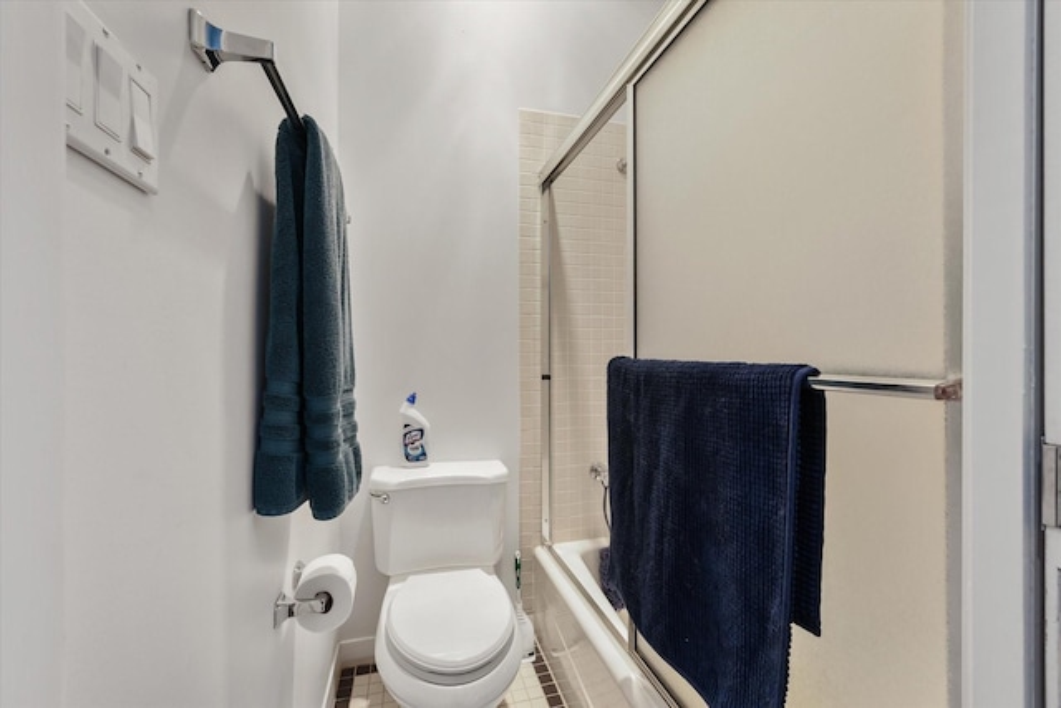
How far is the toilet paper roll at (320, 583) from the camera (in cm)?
93.0
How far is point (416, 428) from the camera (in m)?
1.646
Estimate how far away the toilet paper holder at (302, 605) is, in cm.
91.7
